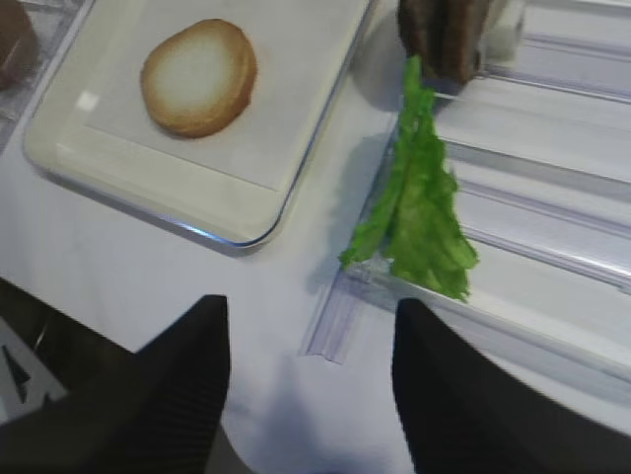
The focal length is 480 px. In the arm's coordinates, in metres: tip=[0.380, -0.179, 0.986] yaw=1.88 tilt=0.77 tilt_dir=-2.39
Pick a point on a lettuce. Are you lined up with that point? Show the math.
Lettuce: pixel (419, 197)
Spot straight below the gripper: (431, 351)
Error right in the image ≈ 0.011 m (measured in the arm's xy plane; from this camera angle, the point appears left of the landing spot)
Error up in the image ≈ 0.069 m
Image right, in the arm's axes = (cos(yaw), sin(yaw)) = (cos(1.88), sin(1.88)) = (-0.304, 0.953)
Image up, in the arm's axes = (-sin(yaw), cos(yaw)) = (-0.953, -0.304)
Move = error right * image right + error up * image up = 0.011 * (-0.304, 0.953) + 0.069 * (-0.953, -0.304) = (-0.069, -0.010) m
New position = tip + move = (0.380, -0.179) + (-0.069, -0.010) = (0.311, -0.189) m
Distance to move = sqrt((-0.069)^2 + (-0.010)^2) = 0.070 m
Lined up (within 0.02 m)? 0.070 >= 0.02, so no
